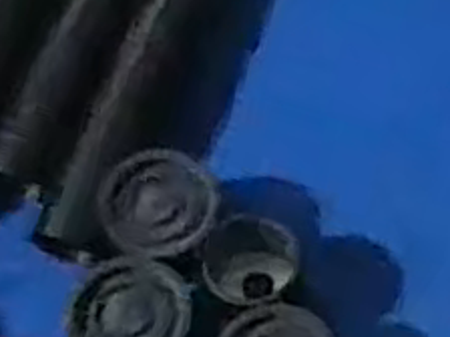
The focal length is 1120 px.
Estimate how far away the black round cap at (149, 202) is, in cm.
35.1
